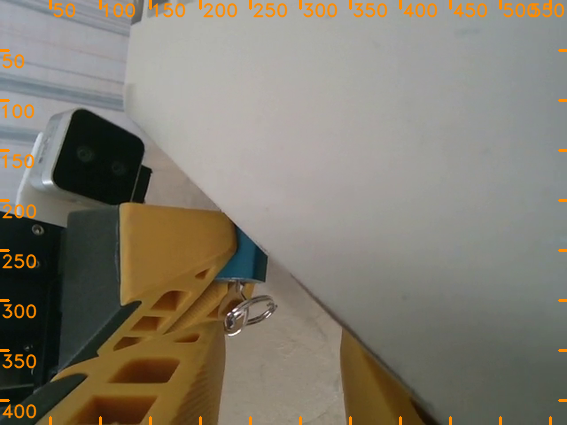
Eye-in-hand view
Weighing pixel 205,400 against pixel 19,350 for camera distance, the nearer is pixel 205,400.
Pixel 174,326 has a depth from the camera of 0.126 m.
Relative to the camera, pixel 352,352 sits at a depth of 0.082 m.
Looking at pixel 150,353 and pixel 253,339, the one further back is pixel 253,339.
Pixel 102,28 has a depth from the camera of 0.531 m.
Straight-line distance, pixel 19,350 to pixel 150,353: 0.087 m.
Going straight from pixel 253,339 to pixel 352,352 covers 0.173 m.
